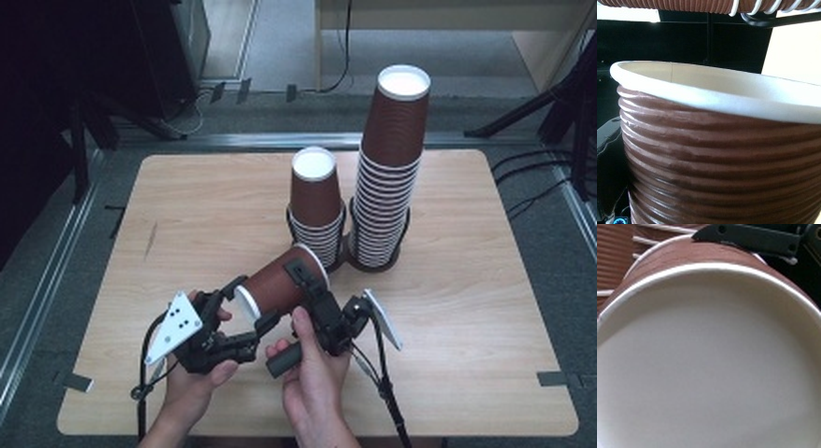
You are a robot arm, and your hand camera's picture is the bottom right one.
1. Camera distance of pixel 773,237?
about 13.7 cm
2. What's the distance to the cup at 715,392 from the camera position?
about 8.7 cm
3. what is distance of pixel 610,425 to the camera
about 8.6 cm
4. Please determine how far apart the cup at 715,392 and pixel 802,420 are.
about 2.3 cm
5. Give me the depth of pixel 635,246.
about 29.7 cm
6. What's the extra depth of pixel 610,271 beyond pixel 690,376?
about 14.5 cm
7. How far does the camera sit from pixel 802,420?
about 9.0 cm
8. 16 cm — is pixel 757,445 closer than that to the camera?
yes
